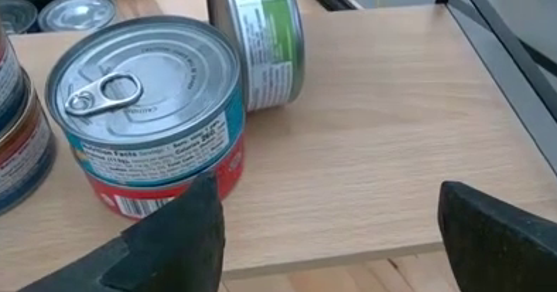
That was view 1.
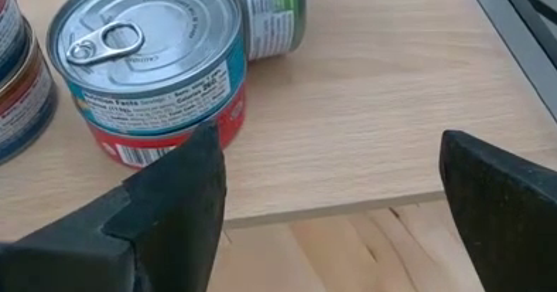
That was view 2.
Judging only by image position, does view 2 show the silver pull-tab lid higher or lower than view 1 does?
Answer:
higher
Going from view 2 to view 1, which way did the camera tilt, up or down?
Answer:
up
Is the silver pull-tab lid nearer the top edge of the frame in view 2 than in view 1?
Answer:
yes
